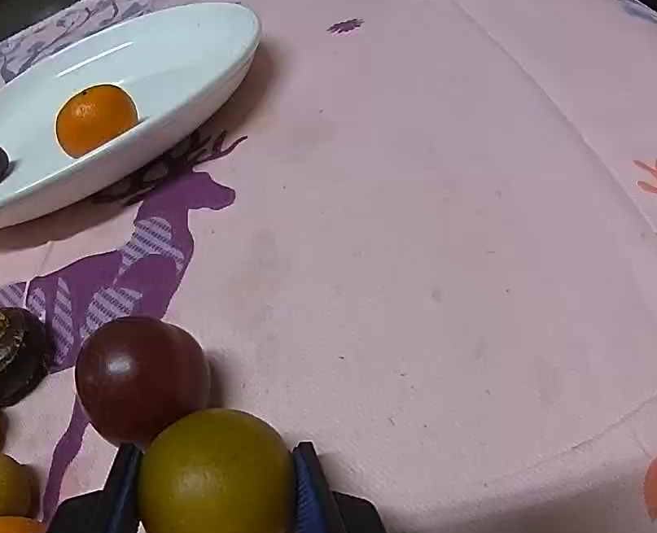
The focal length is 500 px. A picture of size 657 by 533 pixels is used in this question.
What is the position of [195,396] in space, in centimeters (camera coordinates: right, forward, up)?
(-3.4, 12.4, -3.4)

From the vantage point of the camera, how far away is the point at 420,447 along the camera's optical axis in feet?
0.403

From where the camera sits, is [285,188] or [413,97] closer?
[285,188]

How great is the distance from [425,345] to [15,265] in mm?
196

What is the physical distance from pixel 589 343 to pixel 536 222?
51 mm

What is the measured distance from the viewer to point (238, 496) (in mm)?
94

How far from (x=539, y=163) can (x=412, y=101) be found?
73 millimetres

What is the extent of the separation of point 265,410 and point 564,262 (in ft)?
0.351

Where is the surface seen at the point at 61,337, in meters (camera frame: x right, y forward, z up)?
(-0.105, 0.176, -0.027)

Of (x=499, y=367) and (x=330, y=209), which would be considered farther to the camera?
(x=330, y=209)

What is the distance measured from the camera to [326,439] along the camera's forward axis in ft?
0.427

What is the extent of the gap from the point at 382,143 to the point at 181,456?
160 millimetres

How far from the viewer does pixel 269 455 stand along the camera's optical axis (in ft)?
0.336

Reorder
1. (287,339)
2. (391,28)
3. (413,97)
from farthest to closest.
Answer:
(391,28) → (413,97) → (287,339)

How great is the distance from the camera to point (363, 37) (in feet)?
0.973

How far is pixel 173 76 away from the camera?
0.312 meters

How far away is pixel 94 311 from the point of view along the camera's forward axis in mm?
179

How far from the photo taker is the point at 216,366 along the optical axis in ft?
0.505

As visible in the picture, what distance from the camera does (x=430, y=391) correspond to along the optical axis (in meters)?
0.134

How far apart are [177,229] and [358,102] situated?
11.0 centimetres

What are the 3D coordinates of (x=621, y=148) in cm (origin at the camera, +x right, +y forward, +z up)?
(12.7, 18.3, 5.2)

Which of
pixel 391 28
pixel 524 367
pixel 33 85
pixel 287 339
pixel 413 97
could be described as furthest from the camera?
pixel 33 85

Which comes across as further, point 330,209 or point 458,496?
point 330,209
